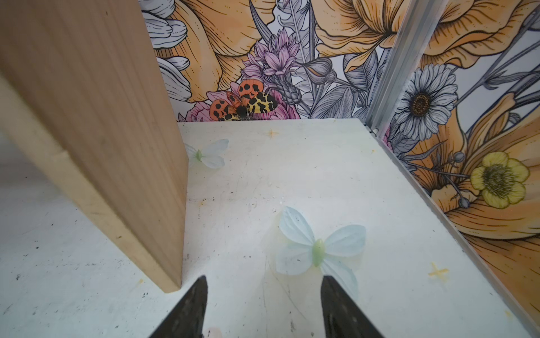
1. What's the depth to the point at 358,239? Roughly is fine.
23 cm.
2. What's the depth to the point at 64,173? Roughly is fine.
8 cm.
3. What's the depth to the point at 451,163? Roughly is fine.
30 cm.
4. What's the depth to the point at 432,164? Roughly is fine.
33 cm.
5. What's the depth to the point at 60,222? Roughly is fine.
24 cm.
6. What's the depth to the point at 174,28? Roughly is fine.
33 cm.
